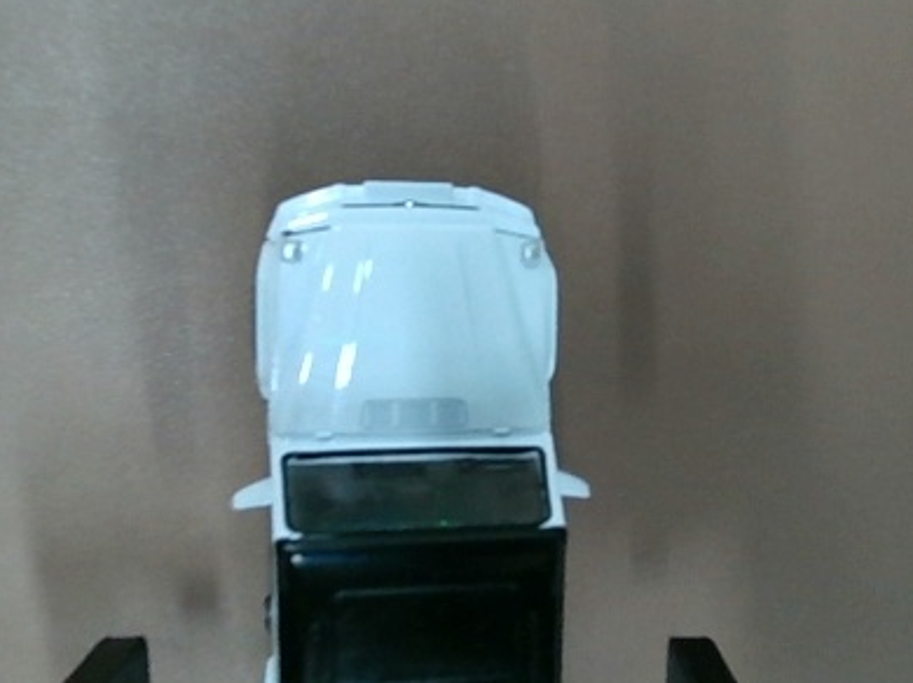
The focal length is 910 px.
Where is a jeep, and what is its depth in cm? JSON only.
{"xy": [408, 520], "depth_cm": 13.2}
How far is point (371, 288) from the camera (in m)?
0.146
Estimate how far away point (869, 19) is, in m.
0.176
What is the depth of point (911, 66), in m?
0.178
